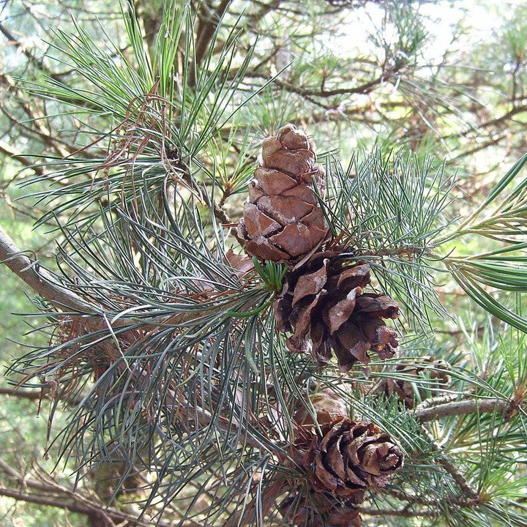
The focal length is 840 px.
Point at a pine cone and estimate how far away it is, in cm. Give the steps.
Location: (285, 200)
Opposite edges: (277, 260), (292, 124)
Span in pixels = sqrt((292 - 277)^2 + (260 - 124)^2) = 137 px
True span: about 6.3 cm
Distance from the camera = focal length * true span / span in pixels = 840 * 6.3 / 137 = 38.6 cm
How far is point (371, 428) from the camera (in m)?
0.445
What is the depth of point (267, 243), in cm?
38.2
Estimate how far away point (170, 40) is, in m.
0.435
